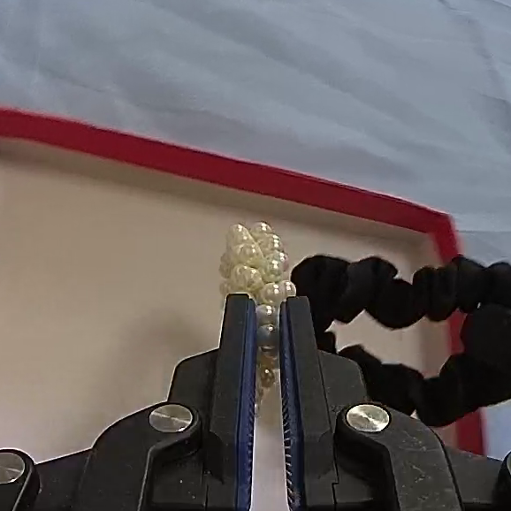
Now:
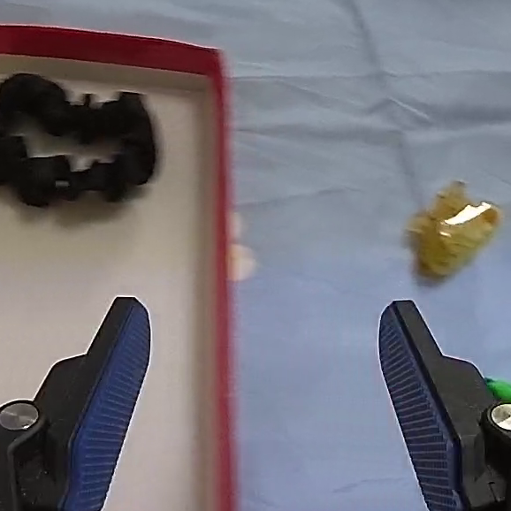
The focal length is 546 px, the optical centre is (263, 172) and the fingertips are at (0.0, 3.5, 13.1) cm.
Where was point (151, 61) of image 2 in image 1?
[383, 217]
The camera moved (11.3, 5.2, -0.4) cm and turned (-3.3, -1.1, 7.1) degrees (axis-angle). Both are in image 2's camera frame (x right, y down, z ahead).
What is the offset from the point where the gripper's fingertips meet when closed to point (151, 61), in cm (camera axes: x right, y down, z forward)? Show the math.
In image 1: (383, 217)
Lens distortion: small
Without the rotation = (383, 217) rotated by (3.3, 1.1, -7.1) degrees = (396, 170)
Parallax in x = 396 - 151 = 245 px
Pixels from centre = 396 - 263 = 133 px
Depth = (focal length * move right - pixels from centre * move ahead) / parallax = (546 * 11.3 - 133 * (-0.4)) / 245 = (6169.8 - (-53.2)) / 245 = 6223 / 245 = 25.4 cm
Right of the camera ≈ -5.4 cm
Down from the camera ≈ -5.3 cm
Offset = (right, down, depth) - fingertips = (-5.4, -5.3, 25.4) - (0.0, 3.5, 13.1) = (-5.4, -8.8, 12.3) cm
Between the fingers? no
